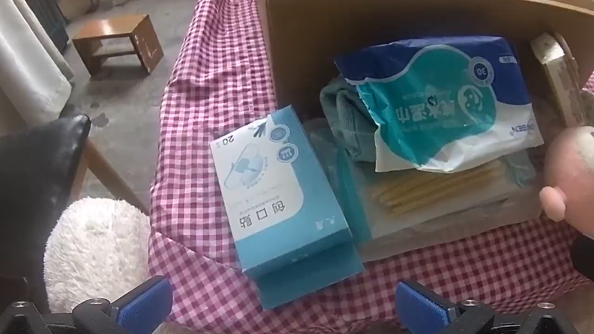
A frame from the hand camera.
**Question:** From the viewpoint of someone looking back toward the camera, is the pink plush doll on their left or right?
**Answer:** left

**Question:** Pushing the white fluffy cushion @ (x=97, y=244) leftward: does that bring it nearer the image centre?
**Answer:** no

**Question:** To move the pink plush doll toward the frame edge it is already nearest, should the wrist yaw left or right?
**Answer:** left

